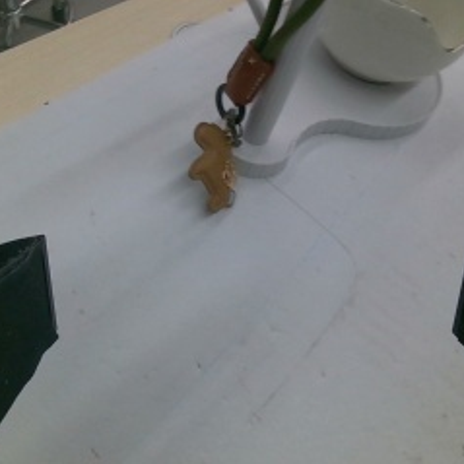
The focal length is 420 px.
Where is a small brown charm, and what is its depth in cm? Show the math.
Pixel: (212, 167)
Edges: (212, 125), (212, 210)
Span in the image = 210 − 125 = 85 px
True span ≈ 5.4 cm
Depth = focal length × true span / span in the image = 420 × 5.4 / 85 = 26.7 cm
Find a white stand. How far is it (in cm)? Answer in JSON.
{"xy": [336, 103], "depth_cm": 33.4}
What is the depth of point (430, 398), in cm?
24.3
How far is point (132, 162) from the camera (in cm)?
28.7
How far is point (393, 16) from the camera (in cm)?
28.3
